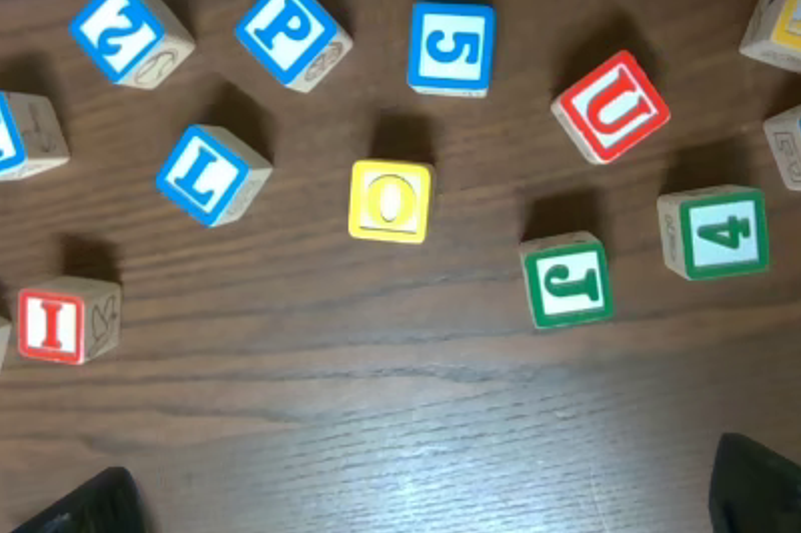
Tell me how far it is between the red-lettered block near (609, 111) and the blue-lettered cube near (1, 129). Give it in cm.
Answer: 24.1 centimeters
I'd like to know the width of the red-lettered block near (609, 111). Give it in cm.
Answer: 3.3 centimeters
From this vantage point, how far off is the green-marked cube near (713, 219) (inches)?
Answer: 9.3 inches
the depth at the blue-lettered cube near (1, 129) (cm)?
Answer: 26.3 centimeters
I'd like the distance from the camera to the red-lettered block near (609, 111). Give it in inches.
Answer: 9.3 inches
